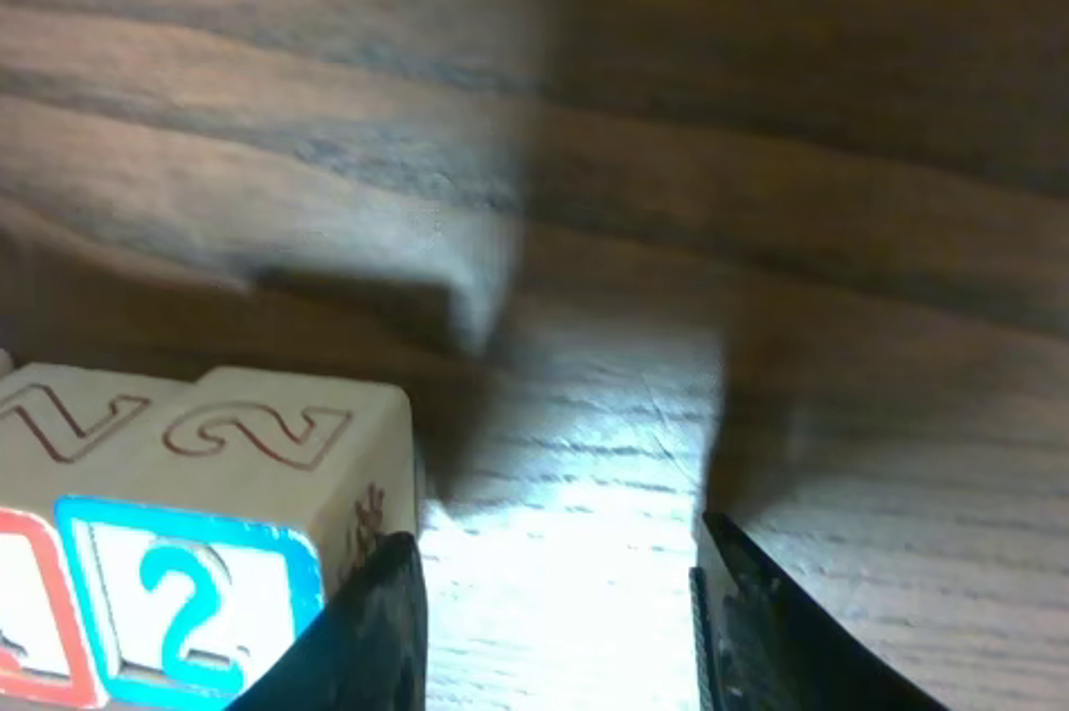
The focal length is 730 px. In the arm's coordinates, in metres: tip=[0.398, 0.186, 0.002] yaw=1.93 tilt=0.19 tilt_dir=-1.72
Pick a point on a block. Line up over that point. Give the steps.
Block: pixel (253, 489)
Where the gripper would land: (547, 543)
Offset right in the image ≈ -0.027 m
Offset up in the image ≈ 0.022 m
Image right, in the arm's axes = (cos(yaw), sin(yaw)) = (cos(1.93), sin(1.93)) = (-0.352, 0.936)
Image up, in the arm's axes = (-sin(yaw), cos(yaw)) = (-0.936, -0.352)
Move = offset right · image right + offset up · image up = -0.027 · (-0.352, 0.936) + 0.022 · (-0.936, -0.352) = (-0.011, -0.033) m
New position = tip + move = (0.398, 0.186) + (-0.011, -0.033) = (0.387, 0.153) m
Length of the move = √((-0.011)² + (-0.033)²) = 0.035 m
Lined up before the move (within 0.02 m)? 0.035 ≥ 0.02, so no
